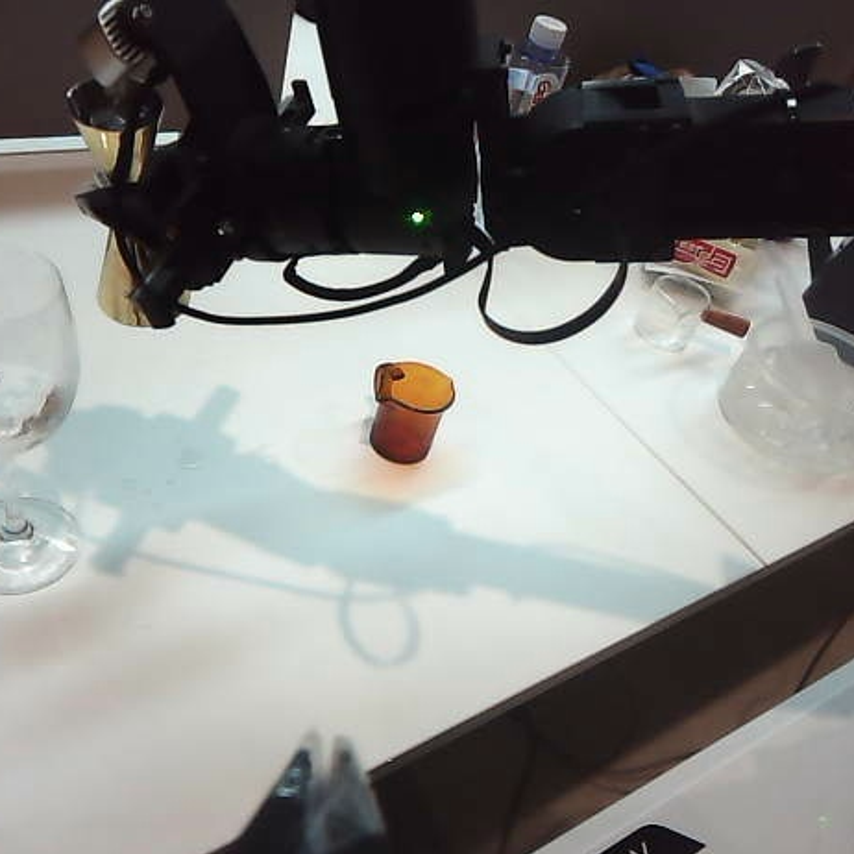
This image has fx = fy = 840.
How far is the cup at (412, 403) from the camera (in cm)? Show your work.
Real size ≈ 7.9 cm
Edge pixels: (409, 463), (415, 363)
Apparent size = √((415 − 409)² + (463 − 363)²) = 100 px
Depth = focal length × real size ÷ apparent size = 840 × 7.9 ÷ 100 = 66.4 cm
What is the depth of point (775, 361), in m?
0.791
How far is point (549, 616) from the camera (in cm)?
59.3
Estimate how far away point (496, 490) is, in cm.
67.1
